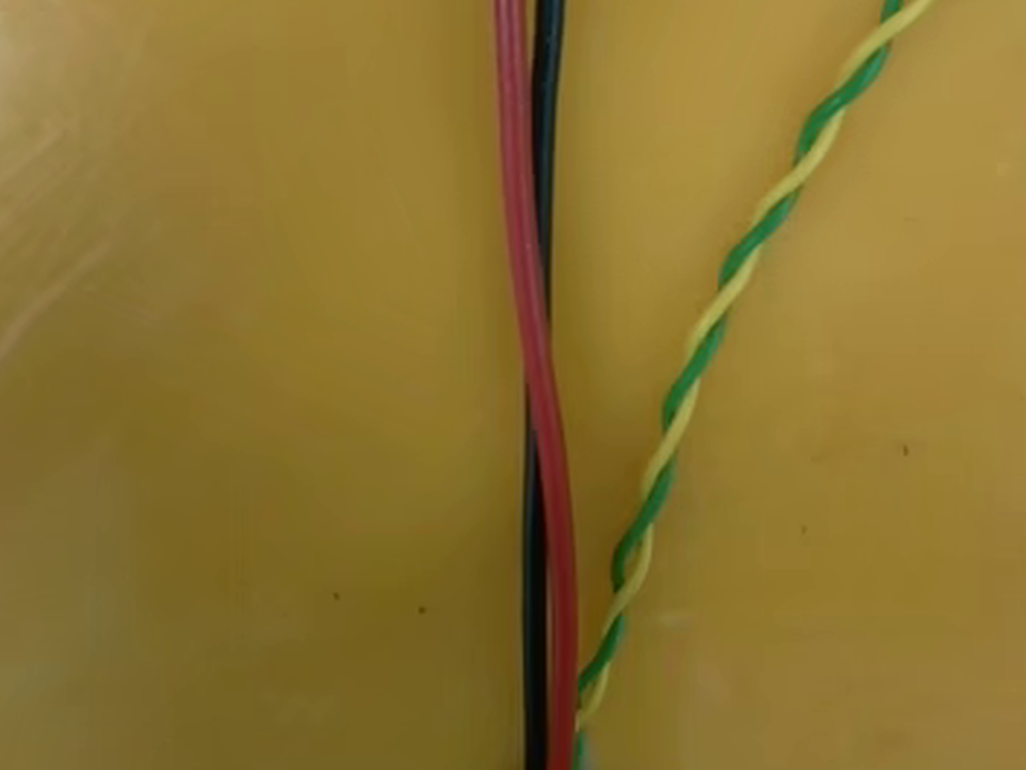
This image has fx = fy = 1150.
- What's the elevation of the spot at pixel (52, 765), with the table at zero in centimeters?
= 0.0
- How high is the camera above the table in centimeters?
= 7.4
